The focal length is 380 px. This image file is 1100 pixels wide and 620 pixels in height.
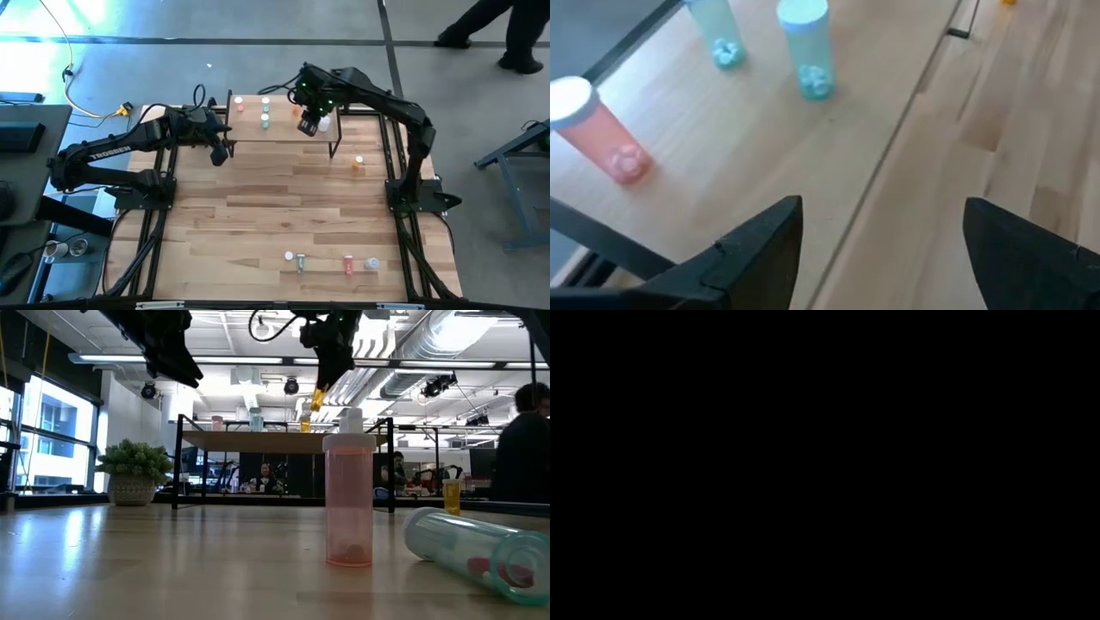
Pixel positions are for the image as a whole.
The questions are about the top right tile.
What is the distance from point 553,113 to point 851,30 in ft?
0.603

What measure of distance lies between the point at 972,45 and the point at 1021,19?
0.084 meters

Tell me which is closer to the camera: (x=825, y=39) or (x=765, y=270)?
(x=765, y=270)

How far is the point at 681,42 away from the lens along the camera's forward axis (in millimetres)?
282

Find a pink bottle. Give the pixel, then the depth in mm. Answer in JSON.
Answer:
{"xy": [589, 128], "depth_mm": 182}

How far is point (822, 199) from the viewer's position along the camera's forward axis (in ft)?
0.674

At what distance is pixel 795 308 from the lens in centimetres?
17.8

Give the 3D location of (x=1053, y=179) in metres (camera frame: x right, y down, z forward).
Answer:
(0.221, 0.024, 0.350)

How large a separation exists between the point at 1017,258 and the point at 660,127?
0.219 m

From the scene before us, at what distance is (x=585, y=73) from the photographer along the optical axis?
171.2 centimetres

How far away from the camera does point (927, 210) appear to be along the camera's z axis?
35.0cm

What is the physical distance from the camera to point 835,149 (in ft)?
0.725

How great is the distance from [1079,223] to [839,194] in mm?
255

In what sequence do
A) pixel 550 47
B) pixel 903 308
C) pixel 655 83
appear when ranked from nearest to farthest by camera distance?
pixel 655 83 → pixel 903 308 → pixel 550 47

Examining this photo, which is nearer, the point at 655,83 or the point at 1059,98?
the point at 655,83

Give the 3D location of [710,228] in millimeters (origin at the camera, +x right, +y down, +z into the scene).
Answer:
(-59, 38, 203)

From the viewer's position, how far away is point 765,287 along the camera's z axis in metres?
0.073

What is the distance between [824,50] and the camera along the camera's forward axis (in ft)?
0.700
